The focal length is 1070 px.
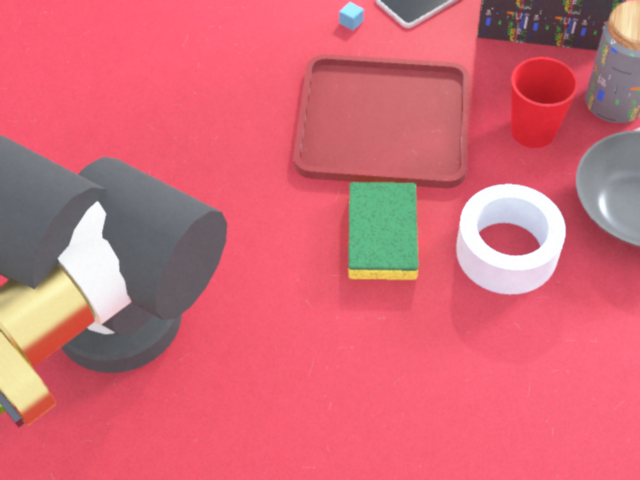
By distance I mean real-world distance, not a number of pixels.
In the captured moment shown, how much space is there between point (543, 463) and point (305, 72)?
54.6cm

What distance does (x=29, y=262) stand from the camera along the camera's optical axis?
820 millimetres

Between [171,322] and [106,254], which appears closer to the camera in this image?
[106,254]

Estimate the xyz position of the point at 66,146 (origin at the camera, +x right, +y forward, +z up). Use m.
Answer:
(-0.296, 1.245, 0.109)

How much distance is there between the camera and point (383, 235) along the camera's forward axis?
44.85 inches

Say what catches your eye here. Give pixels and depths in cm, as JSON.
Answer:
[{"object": "cup", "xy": [542, 89], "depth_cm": 122.9}, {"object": "cube", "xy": [351, 16], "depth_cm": 132.9}]

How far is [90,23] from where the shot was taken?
1.36 meters

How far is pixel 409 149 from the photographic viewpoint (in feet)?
4.04

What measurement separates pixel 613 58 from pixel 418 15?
0.28 m

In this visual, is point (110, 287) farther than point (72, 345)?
No

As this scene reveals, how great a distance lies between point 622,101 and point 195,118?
49.5 centimetres

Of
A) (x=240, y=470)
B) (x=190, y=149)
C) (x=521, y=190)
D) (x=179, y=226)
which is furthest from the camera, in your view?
(x=190, y=149)

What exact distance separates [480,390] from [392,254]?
0.559 feet

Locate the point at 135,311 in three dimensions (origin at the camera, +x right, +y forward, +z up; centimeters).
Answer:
(-17.5, 101.3, -6.8)

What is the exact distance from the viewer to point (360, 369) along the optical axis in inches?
42.39

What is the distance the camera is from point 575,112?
126.4cm

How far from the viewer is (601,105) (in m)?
1.24

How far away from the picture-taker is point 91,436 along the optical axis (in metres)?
1.04
